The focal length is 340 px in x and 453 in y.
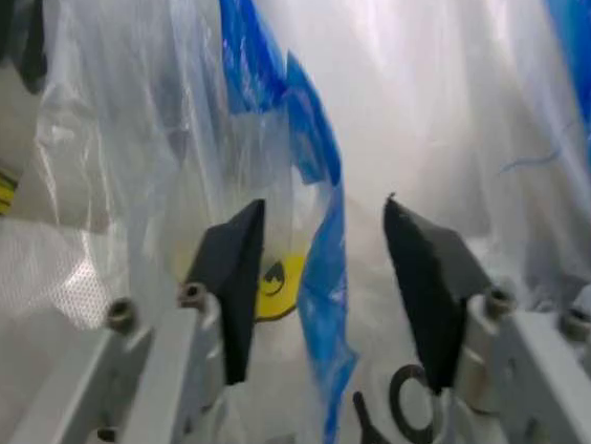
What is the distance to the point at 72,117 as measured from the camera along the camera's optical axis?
16.0 centimetres

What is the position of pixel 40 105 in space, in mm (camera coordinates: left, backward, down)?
(116, -155, -40)

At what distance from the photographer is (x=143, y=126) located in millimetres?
168

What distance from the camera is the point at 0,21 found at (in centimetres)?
14.0

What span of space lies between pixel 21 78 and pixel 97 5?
0.139 feet

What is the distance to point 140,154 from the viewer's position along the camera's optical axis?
17.3 centimetres

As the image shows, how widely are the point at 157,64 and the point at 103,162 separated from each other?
0.155 feet

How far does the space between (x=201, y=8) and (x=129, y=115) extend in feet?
0.171

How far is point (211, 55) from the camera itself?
0.161m

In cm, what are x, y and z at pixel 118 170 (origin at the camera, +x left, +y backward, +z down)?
(9.0, -17.3, -2.0)

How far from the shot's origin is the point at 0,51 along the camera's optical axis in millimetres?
144

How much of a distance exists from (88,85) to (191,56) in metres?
0.048

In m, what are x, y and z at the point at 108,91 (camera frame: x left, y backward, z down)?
(0.087, -0.159, -0.045)

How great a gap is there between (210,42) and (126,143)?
2.22 inches

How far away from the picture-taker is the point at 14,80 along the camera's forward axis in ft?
0.488

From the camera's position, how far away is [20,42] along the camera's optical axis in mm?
144

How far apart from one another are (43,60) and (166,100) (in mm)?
51

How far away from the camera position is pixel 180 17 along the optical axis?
6.02 inches
